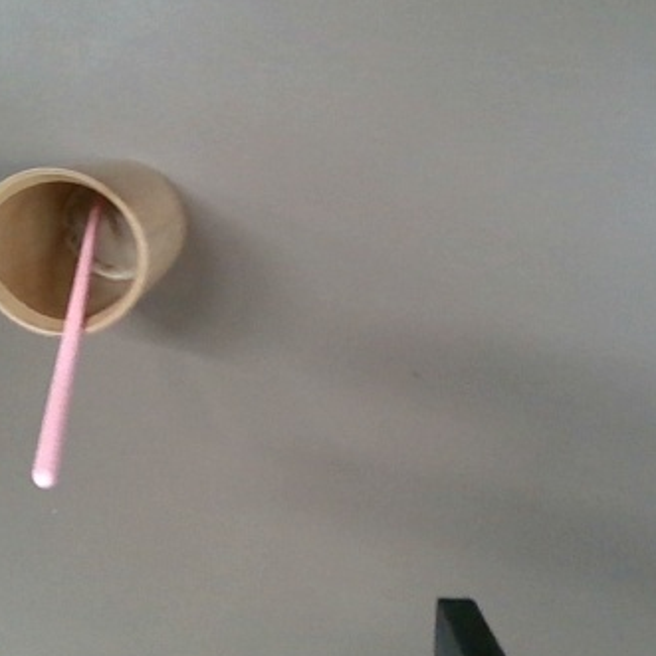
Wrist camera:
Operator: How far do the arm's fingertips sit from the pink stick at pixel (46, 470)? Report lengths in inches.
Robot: 5.9in, roughly.
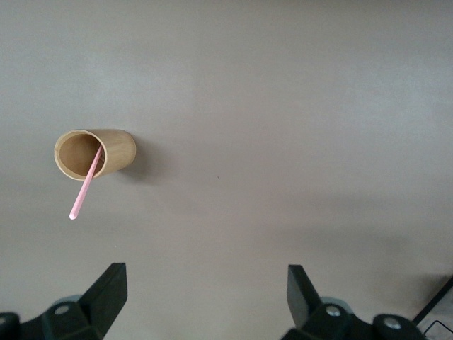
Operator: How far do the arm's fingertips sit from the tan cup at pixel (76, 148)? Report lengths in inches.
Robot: 15.9in, roughly.
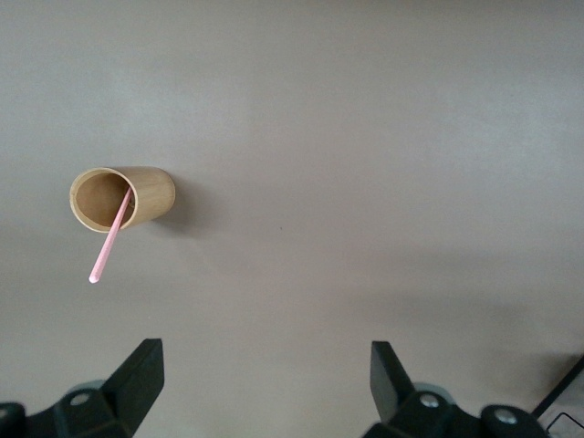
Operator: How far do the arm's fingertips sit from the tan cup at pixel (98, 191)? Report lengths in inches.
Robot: 15.9in, roughly.
